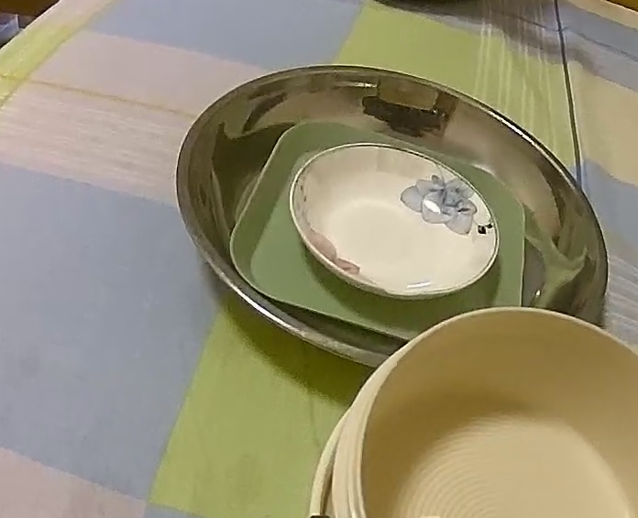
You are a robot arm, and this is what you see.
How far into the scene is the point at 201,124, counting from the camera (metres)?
0.331
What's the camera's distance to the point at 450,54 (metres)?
0.503
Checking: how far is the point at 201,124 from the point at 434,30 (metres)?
0.272
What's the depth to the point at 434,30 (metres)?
0.526
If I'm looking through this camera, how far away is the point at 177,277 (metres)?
0.309
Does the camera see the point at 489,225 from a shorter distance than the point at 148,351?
nope
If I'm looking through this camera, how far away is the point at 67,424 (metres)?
0.249
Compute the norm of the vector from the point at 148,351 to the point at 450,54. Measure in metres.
0.343
